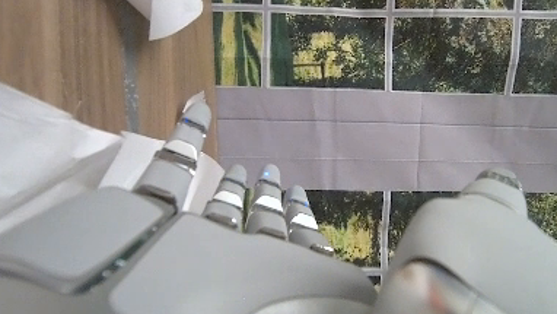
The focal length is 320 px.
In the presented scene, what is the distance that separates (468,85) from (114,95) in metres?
0.499

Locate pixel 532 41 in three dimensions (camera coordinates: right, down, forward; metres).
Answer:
(0.404, -0.169, 0.463)

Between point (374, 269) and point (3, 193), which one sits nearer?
point (3, 193)

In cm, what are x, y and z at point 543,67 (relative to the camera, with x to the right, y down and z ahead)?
(42.4, -13.2, 46.4)

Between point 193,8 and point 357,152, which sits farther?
point 357,152

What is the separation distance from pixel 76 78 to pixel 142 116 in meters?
0.081

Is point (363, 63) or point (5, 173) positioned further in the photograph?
point (363, 63)

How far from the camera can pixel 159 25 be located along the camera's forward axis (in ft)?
0.863

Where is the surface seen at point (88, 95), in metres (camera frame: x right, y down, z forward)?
(-0.118, -0.036, 0.225)

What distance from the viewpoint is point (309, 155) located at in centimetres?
52.7

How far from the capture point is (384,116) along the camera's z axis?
51.4 centimetres

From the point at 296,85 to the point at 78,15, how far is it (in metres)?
0.345

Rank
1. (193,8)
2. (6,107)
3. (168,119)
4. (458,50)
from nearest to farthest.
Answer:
(6,107) → (193,8) → (168,119) → (458,50)

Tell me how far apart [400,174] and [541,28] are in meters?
0.307

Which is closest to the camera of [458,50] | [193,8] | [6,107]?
[6,107]

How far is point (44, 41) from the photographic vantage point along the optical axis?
0.192 m

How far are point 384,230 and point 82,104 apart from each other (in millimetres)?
447

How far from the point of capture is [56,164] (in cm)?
13.5

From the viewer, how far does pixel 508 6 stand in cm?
46.5

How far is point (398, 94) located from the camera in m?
0.512

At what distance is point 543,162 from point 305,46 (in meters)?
0.438

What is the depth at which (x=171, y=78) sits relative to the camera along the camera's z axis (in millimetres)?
359

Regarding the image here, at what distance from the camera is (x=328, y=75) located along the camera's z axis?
520mm
